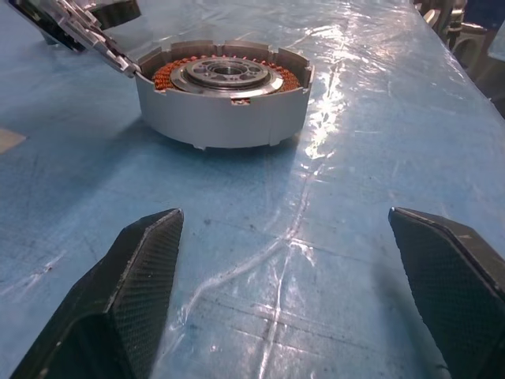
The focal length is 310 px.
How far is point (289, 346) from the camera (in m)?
0.08
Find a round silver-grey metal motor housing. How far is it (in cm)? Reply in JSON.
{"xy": [215, 110], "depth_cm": 12.8}
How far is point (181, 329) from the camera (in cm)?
8.5
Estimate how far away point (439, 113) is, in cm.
21.0
